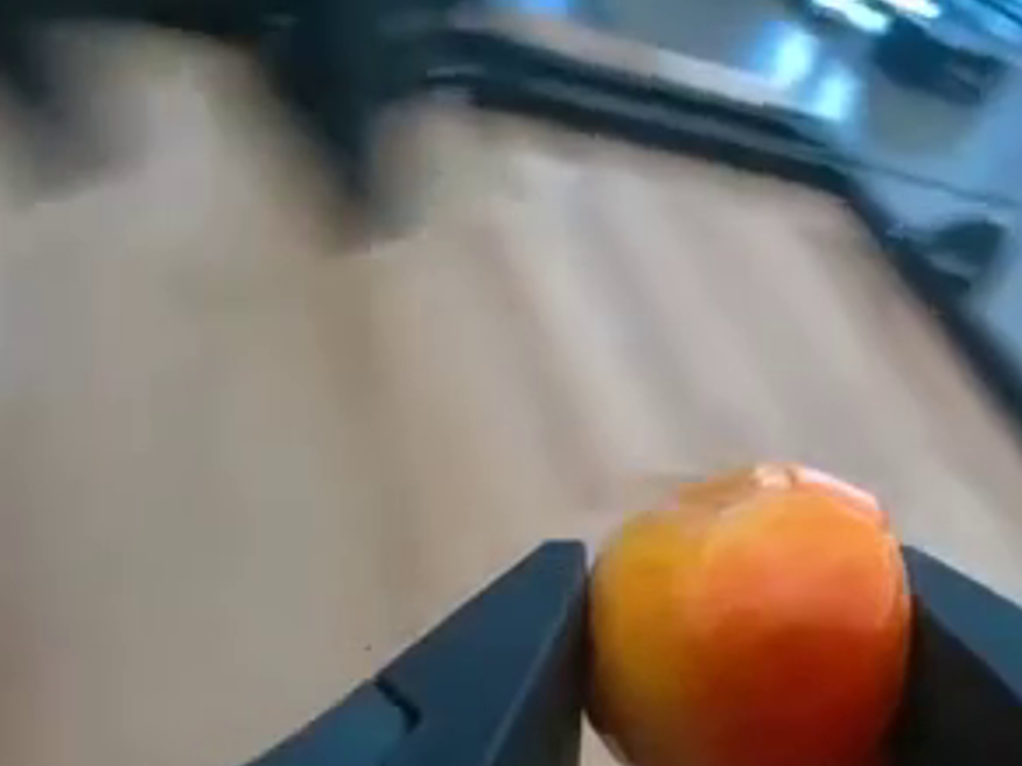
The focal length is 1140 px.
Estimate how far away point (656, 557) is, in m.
0.091
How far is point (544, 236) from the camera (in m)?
0.604
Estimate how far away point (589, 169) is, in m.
0.691
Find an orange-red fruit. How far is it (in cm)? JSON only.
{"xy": [747, 582], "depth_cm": 8.7}
